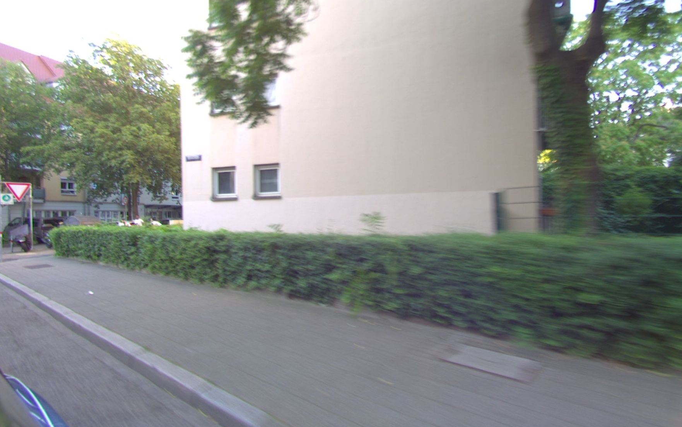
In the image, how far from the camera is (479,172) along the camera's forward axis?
396 inches

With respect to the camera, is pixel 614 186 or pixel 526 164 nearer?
pixel 526 164

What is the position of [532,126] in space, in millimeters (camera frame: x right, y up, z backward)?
(4803, 2132, -9617)

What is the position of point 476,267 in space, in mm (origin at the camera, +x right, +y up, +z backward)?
(1497, -577, -4244)

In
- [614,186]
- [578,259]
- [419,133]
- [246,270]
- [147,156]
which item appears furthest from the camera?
[147,156]

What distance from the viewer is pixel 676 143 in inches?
518

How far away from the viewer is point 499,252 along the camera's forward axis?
4120 millimetres

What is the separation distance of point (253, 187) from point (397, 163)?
183 inches

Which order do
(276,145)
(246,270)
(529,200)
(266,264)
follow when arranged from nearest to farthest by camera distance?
1. (266,264)
2. (246,270)
3. (529,200)
4. (276,145)

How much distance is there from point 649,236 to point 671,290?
1.70 feet

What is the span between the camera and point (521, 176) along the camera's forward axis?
9.71 meters

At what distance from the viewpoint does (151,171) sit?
25.4 meters

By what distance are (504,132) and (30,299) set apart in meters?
11.2

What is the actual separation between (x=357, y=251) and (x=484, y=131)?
623cm

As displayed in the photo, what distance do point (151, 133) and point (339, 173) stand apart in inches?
649

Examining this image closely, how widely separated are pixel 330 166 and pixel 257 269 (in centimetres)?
511

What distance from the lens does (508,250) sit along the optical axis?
4.06 metres

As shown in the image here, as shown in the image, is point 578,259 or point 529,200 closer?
point 578,259

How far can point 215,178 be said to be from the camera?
12973 millimetres

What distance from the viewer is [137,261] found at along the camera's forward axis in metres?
11.0

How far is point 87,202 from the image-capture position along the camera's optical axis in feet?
131

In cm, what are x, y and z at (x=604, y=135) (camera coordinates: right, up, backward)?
(413, 119, -599)

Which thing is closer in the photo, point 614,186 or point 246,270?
point 246,270
